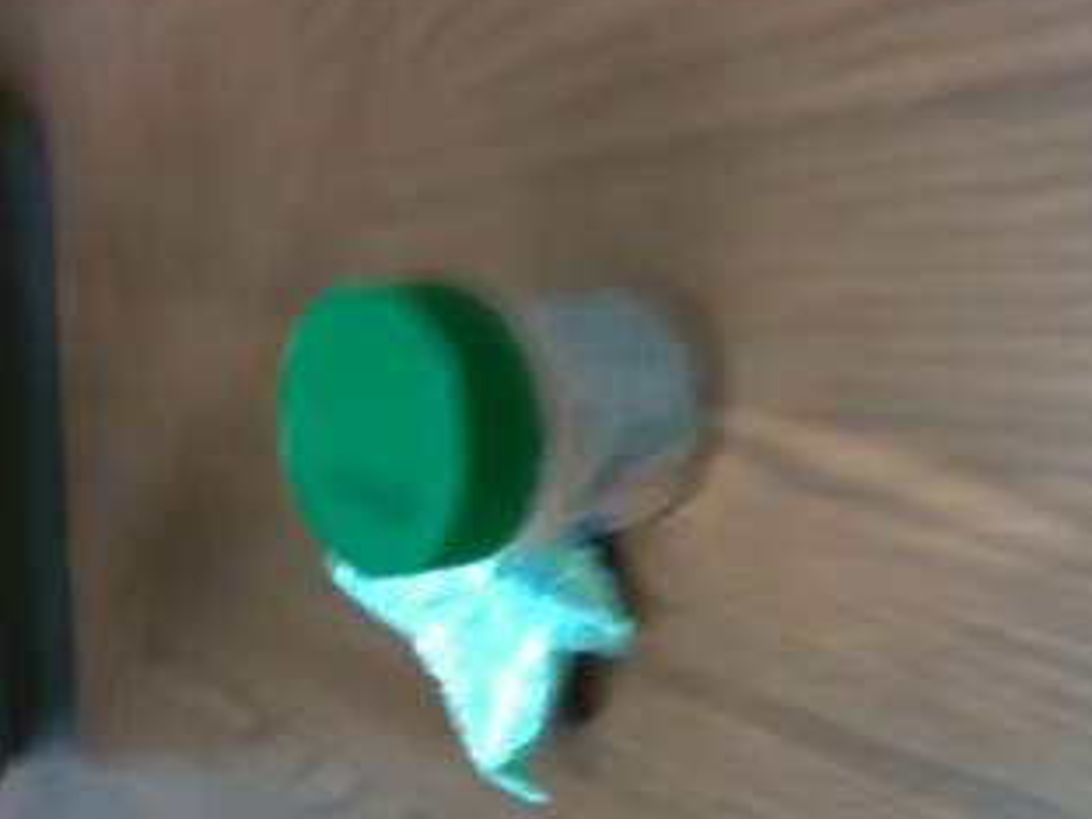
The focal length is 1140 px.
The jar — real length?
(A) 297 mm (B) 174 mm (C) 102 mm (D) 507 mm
(C)
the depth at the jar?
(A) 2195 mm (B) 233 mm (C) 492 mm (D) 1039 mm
(B)
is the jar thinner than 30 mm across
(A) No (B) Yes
(A)
